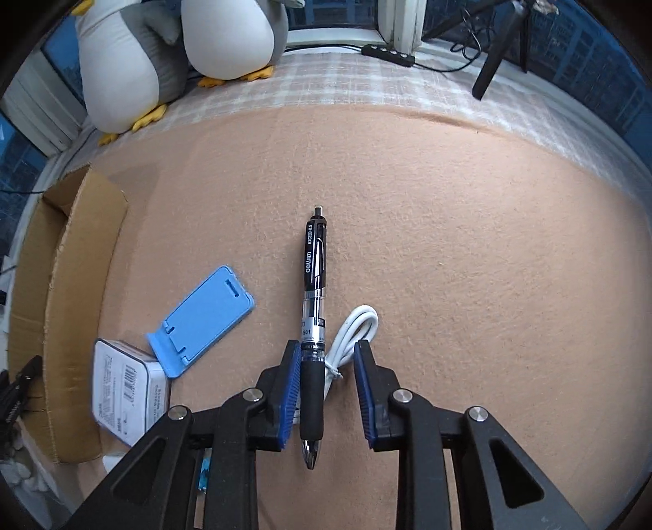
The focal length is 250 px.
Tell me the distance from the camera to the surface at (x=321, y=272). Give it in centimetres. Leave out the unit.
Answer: 13.6
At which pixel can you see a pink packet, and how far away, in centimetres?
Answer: Not visible
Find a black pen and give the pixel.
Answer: (x=313, y=309)
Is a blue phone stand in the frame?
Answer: Yep
